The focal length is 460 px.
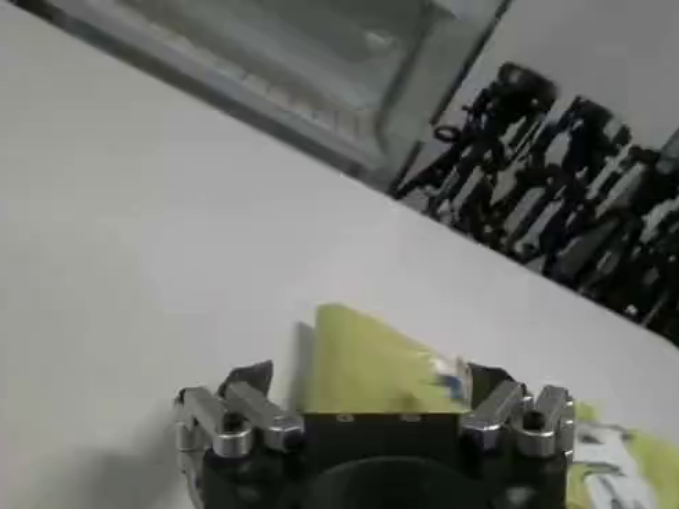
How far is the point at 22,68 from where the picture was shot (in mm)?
393

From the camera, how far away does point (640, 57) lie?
1.547m

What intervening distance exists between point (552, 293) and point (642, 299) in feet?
3.262

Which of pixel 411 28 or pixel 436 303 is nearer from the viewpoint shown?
pixel 436 303

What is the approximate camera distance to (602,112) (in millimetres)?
1187

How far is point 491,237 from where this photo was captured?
4.272 feet

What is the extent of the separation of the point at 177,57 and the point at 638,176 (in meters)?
1.348

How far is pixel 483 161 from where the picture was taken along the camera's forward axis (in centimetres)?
114.9

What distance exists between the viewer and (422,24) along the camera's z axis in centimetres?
126.1

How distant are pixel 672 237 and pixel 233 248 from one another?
5.074 feet

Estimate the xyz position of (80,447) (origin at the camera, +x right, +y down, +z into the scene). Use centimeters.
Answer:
(-9.6, 7.1, 16.7)

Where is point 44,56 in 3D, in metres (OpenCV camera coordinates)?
(-0.282, -0.190, 0.437)

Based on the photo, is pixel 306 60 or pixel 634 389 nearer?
pixel 634 389

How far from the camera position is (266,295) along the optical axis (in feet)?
0.992

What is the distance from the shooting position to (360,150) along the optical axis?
101.8 cm

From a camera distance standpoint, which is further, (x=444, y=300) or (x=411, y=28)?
(x=411, y=28)

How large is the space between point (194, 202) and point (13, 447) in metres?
0.226

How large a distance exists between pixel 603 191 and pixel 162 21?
1407 millimetres

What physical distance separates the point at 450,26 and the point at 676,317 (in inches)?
42.53

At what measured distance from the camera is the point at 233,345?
24.8 centimetres

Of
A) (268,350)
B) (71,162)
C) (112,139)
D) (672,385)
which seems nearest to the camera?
(268,350)

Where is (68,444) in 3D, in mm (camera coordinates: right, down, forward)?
(-99, 70, 165)

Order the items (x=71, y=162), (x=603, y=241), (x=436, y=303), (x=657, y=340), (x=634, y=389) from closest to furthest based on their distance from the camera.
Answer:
(x=71, y=162)
(x=436, y=303)
(x=634, y=389)
(x=657, y=340)
(x=603, y=241)
